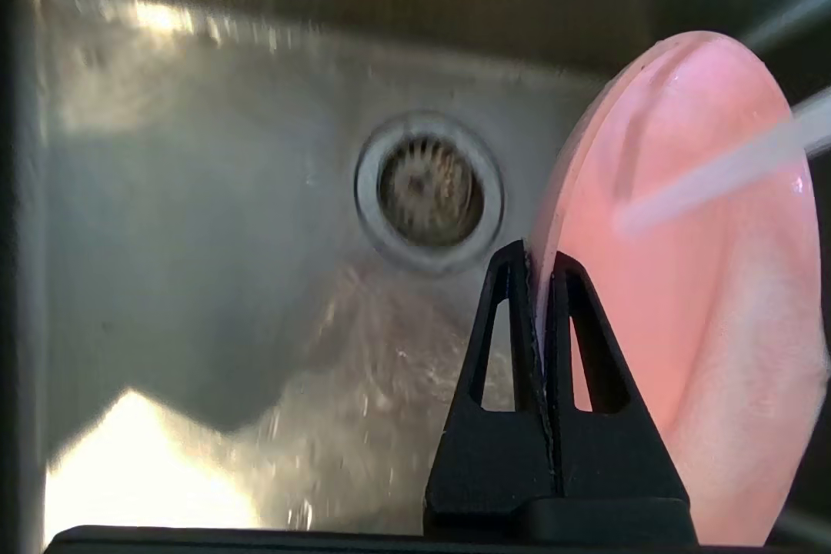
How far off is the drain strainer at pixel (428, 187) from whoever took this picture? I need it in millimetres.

It's roughly 373 millimetres from the lens.

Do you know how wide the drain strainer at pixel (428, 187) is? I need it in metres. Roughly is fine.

0.11 metres wide.

